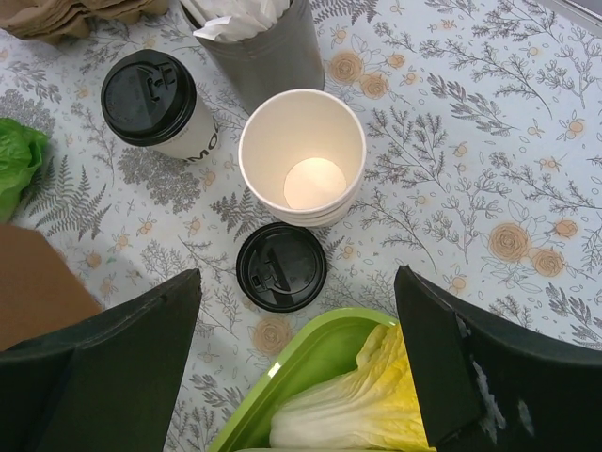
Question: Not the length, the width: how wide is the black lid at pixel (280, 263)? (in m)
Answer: I'd say 0.092 m.

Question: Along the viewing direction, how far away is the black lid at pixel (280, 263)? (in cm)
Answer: Roughly 38.9 cm.

